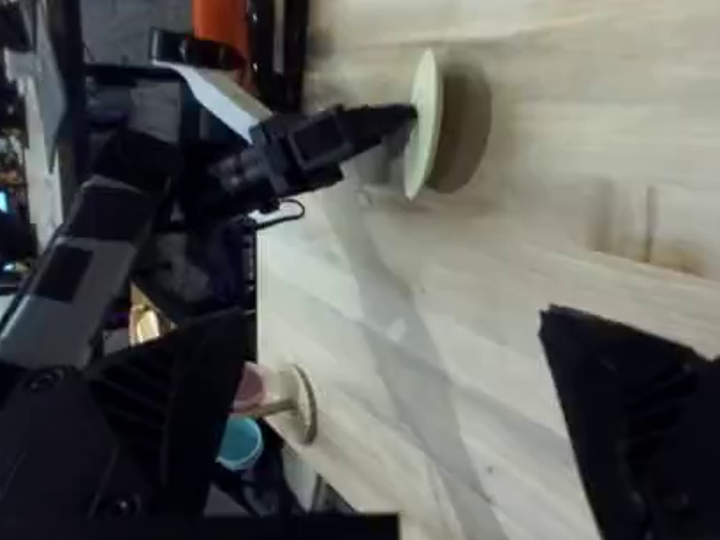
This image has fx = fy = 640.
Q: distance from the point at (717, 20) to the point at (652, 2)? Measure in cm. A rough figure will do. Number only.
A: 4
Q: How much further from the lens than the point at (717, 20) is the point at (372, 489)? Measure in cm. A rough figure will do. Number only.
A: 35
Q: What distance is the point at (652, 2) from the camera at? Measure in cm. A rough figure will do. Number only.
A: 36
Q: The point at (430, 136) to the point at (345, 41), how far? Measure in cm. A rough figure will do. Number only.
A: 20
